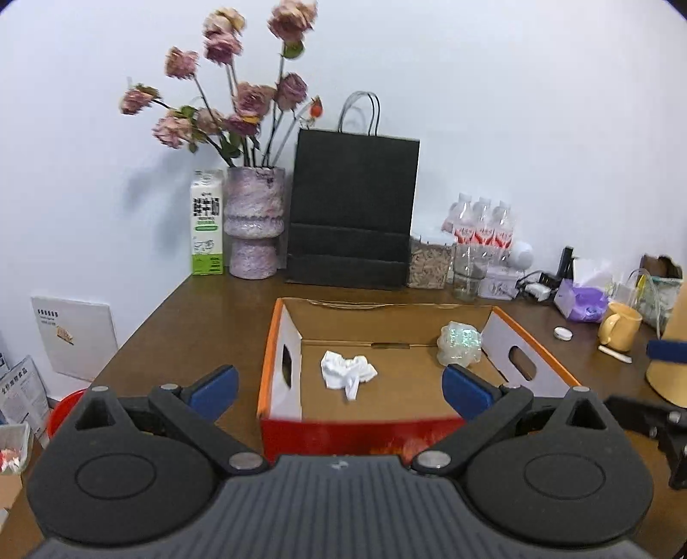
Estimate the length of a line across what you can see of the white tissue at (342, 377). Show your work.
Real span: about 4.7 cm
Edges: (335, 389), (355, 356)
Span in pixels = sqrt((355 - 335)^2 + (389 - 356)^2) = 39 px
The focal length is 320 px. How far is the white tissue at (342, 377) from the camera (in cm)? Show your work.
Depth = focal length * real span / span in pixels = 320 * 4.7 / 39 = 38.6 cm
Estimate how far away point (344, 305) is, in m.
0.435
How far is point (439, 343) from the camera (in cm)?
42.1
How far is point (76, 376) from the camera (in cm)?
86.8
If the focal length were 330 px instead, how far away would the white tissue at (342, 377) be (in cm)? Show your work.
Depth = focal length * real span / span in pixels = 330 * 4.7 / 39 = 39.8 cm
